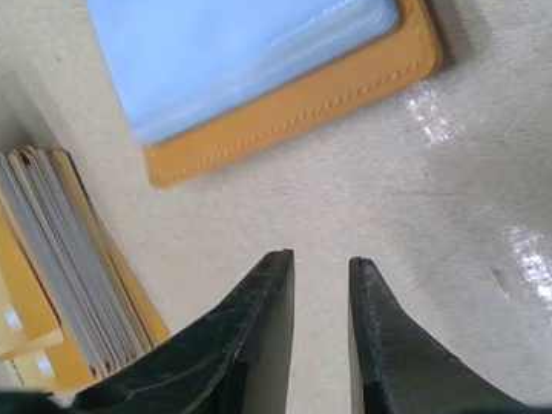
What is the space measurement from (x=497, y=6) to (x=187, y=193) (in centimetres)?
12.1

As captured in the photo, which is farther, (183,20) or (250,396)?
(183,20)

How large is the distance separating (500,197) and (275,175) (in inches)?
2.73

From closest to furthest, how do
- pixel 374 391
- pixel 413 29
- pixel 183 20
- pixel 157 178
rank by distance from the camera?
pixel 374 391 → pixel 413 29 → pixel 183 20 → pixel 157 178

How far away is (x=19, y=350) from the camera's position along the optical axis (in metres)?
0.264

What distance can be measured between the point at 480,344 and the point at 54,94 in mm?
174

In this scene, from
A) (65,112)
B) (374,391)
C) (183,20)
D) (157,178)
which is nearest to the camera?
(374,391)

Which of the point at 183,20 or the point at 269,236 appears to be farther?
the point at 269,236

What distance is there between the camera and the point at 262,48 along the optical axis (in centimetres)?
16.4

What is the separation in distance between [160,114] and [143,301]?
0.092m

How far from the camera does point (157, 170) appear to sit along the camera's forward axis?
20.4 centimetres

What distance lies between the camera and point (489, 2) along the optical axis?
144 millimetres

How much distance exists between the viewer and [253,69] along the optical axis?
0.167m

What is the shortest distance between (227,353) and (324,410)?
0.139 metres

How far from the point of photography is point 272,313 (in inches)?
4.27

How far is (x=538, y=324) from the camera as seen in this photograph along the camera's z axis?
0.163 metres

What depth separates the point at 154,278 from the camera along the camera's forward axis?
250 millimetres

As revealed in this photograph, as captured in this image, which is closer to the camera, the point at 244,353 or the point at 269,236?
the point at 244,353

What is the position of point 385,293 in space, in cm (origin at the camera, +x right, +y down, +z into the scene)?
(1.9, 1.5, 11.5)

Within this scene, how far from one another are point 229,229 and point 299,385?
57mm

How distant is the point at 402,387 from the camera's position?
7.7 centimetres

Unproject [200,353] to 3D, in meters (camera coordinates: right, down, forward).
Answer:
(-0.010, 0.019, 0.091)

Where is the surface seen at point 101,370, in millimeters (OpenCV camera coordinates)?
(-60, 57, 244)
